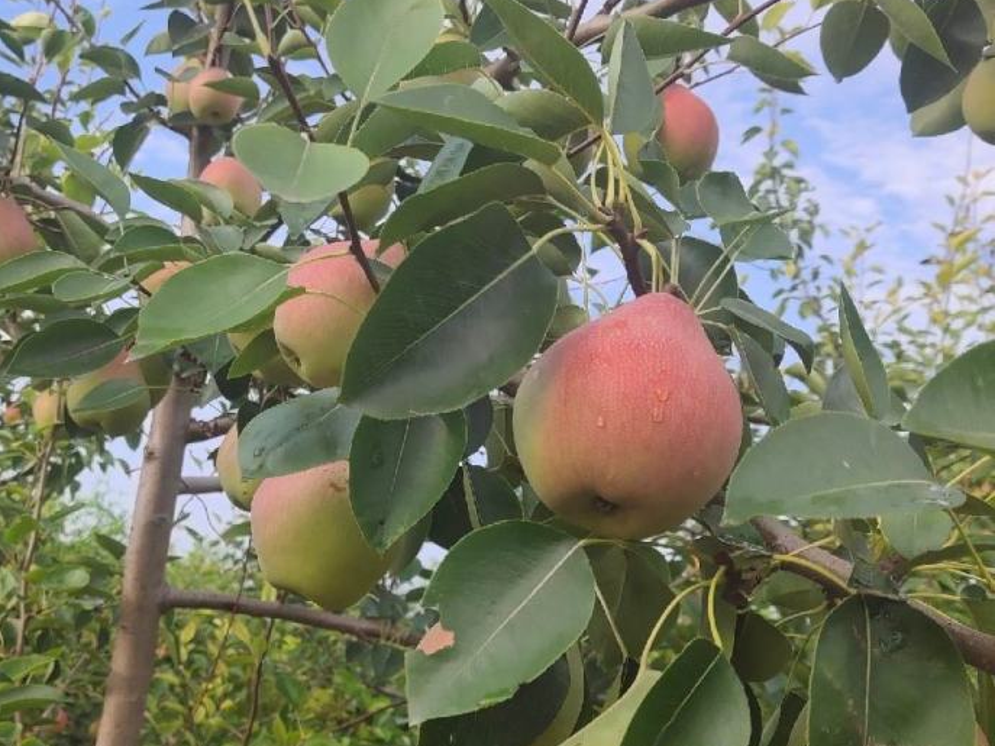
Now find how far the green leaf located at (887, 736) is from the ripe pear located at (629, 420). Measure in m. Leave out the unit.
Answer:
0.136
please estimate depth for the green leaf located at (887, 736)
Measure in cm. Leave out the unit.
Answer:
52.9
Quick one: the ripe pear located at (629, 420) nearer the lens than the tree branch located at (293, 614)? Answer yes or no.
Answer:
Yes
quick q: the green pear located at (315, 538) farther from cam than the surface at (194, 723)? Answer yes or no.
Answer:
No
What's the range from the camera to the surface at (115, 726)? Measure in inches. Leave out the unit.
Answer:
43.8
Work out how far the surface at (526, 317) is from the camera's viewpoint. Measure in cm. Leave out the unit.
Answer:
56.4
